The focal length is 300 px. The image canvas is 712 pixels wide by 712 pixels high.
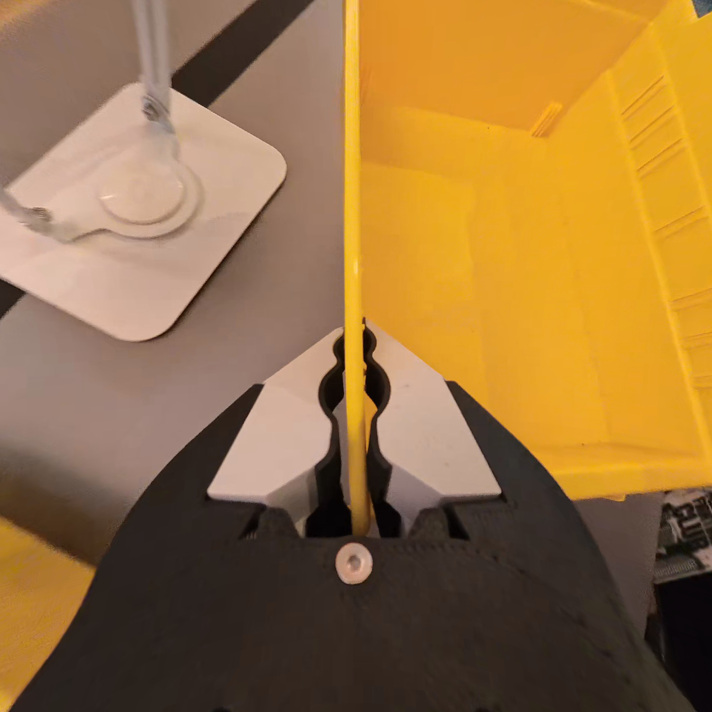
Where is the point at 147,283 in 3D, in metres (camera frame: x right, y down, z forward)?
(-0.170, -0.059, 0.244)

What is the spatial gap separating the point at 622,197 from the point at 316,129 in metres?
0.282

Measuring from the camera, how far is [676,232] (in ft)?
0.573

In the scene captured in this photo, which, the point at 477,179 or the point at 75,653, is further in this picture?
the point at 477,179

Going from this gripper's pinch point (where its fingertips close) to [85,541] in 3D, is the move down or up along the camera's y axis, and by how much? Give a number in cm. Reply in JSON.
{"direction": "down", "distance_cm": 14.0}

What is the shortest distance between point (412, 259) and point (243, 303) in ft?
0.482

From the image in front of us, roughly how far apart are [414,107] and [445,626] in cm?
30.1

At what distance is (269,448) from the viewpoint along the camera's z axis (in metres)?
0.073

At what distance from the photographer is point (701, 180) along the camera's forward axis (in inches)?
6.53

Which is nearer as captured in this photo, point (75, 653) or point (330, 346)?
point (75, 653)

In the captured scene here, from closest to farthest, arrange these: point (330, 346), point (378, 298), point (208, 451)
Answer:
1. point (208, 451)
2. point (330, 346)
3. point (378, 298)

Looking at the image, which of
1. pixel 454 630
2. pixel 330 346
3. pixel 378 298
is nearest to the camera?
pixel 454 630

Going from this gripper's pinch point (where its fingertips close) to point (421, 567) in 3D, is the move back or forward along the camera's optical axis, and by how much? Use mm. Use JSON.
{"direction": "back", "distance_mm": 103}

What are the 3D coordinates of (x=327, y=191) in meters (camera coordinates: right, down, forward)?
(-0.029, -0.166, 0.301)

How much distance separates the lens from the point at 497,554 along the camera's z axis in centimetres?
5.3

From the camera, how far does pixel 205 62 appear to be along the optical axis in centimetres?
30.9

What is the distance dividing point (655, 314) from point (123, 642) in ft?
0.877

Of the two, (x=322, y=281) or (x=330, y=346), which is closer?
(x=330, y=346)

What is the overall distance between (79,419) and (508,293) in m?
0.323

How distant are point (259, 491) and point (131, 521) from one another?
0.080ft

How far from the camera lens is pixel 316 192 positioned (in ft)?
0.978

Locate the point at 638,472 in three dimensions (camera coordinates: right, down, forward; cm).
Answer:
(14.4, 5.9, 15.2)

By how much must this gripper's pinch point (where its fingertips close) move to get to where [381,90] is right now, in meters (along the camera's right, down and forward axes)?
(0.019, -0.180, 0.069)

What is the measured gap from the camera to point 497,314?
211mm

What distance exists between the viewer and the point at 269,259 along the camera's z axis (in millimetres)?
272

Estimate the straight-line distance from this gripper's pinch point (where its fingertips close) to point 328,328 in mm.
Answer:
118

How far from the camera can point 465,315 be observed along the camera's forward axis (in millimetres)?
206
